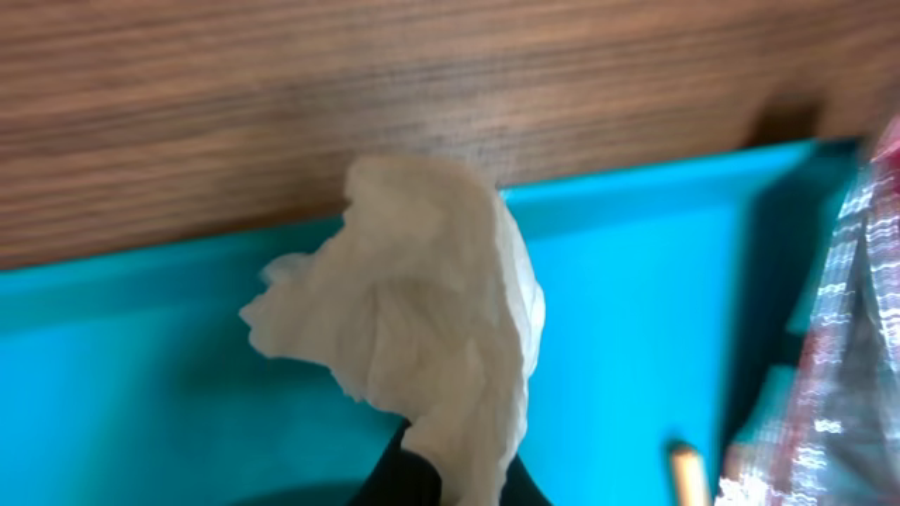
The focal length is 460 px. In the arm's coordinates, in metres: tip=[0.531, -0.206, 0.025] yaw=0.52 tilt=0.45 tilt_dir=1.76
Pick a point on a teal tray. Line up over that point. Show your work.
Teal tray: at (155, 416)
Going straight down, the gripper lands at: (432, 377)
Error right in the image ≈ -0.068 m
Error up in the image ≈ -0.008 m
Image right, in the arm's axes = (cos(yaw), sin(yaw)) = (cos(0.52), sin(0.52)) = (0.868, 0.497)
Image up, in the arm's axes = (-sin(yaw), cos(yaw)) = (-0.497, 0.868)
Move = error right × image right + error up × image up = -0.068 × (0.868, 0.497) + (-0.008) × (-0.497, 0.868) = (-0.055, -0.041) m
Target = tip + move = (0.531, -0.206) + (-0.055, -0.041) = (0.476, -0.247) m
Distance to move = √((-0.055)² + (-0.041)²) = 0.069 m
Lined up before moving (within 0.02 m)? 0.069 ≥ 0.02, so no
